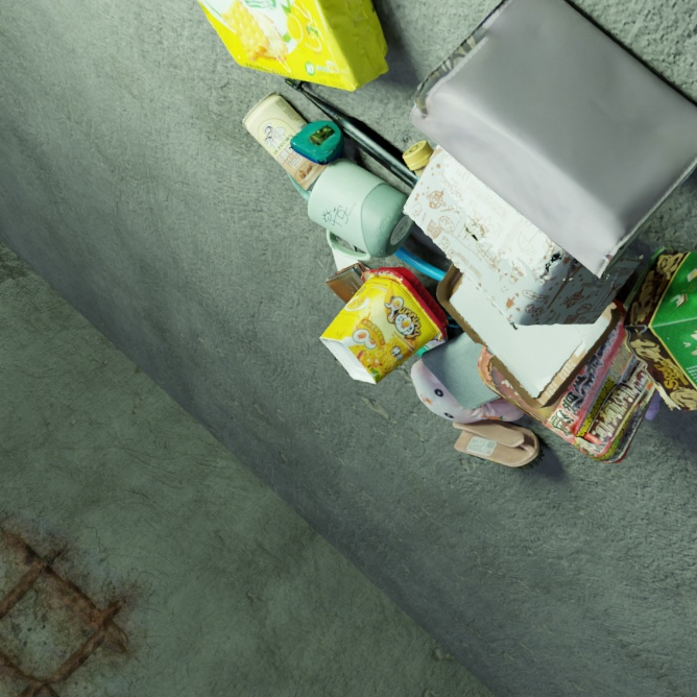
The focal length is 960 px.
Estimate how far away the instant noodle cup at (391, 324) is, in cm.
120.3
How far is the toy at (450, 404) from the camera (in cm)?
131.1
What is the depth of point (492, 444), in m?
1.331
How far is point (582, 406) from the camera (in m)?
0.935
